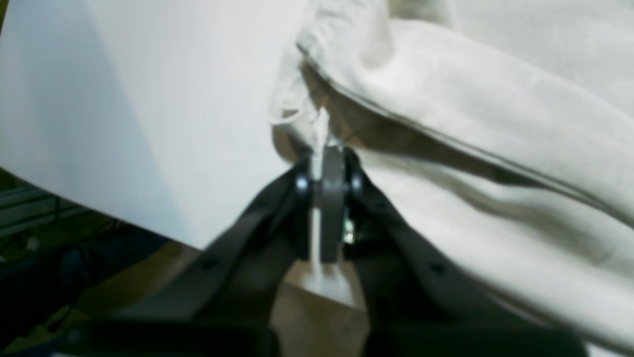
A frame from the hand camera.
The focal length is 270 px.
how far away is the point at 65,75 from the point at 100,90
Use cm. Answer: 2.7
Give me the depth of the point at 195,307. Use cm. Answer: 5.0
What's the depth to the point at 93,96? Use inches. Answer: 5.7
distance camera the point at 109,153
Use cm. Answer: 14.9
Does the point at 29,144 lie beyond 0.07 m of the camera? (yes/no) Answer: yes
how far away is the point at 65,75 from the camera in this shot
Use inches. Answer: 5.8
